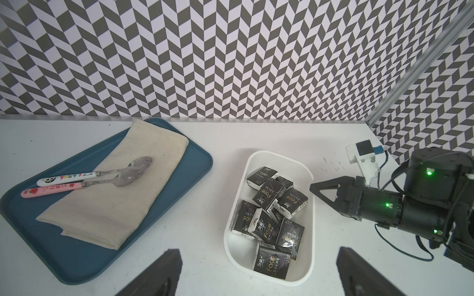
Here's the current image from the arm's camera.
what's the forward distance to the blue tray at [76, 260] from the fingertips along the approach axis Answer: roughly 0.107 m
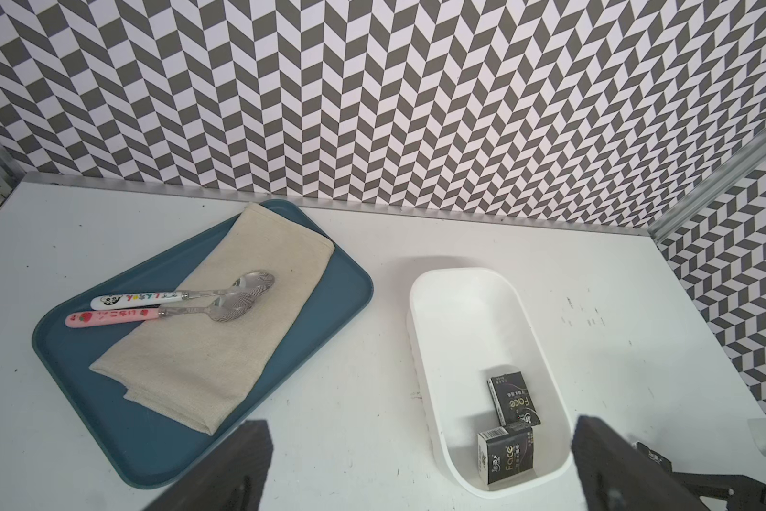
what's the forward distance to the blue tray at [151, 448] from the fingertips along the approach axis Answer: roughly 0.129 m
